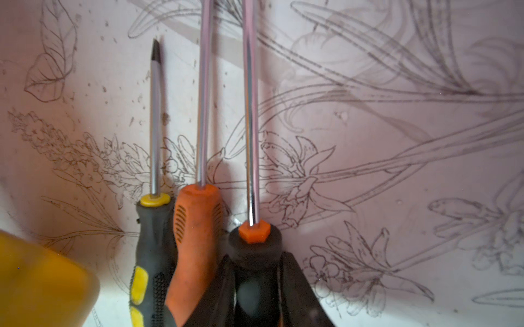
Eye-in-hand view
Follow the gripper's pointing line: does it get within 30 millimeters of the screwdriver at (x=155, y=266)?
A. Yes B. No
B
